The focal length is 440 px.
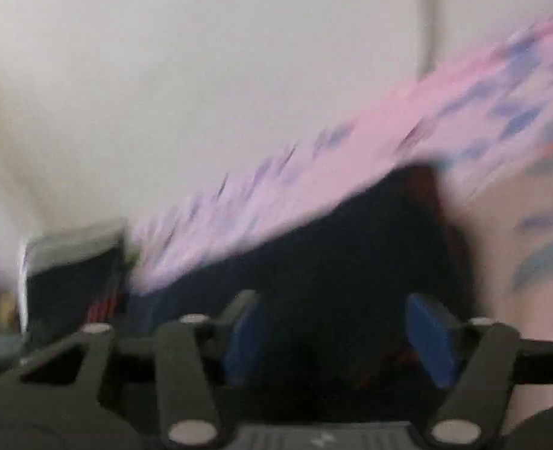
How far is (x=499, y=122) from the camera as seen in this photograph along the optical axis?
33.5 centimetres

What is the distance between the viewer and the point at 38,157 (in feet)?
2.867

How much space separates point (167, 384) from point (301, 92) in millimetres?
557

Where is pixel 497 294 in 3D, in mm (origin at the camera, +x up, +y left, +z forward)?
(-36, -108, 203)

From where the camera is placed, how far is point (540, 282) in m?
0.189

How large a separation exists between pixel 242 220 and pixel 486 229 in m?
0.341

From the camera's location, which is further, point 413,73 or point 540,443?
point 413,73

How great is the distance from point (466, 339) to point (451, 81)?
46.3cm

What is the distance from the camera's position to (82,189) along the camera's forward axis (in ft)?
2.885

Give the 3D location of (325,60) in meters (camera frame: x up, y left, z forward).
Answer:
(0.210, -0.061, 0.547)

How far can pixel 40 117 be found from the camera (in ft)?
2.620

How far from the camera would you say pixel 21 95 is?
0.780 metres

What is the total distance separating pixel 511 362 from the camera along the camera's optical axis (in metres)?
0.075

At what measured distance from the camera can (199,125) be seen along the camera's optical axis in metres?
0.681

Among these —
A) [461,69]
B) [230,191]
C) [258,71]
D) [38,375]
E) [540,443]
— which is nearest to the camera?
[540,443]

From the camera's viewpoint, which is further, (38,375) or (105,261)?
(105,261)

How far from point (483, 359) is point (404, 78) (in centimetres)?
50.8

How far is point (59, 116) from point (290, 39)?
49.8 cm

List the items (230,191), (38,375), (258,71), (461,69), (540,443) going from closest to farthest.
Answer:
(540,443), (38,375), (461,69), (258,71), (230,191)

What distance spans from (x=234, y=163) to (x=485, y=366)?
2.136 ft

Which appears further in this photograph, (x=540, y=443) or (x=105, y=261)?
(x=105, y=261)

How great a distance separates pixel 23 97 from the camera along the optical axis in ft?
2.568

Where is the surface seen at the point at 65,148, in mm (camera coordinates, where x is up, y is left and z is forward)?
(144, 428, 826)
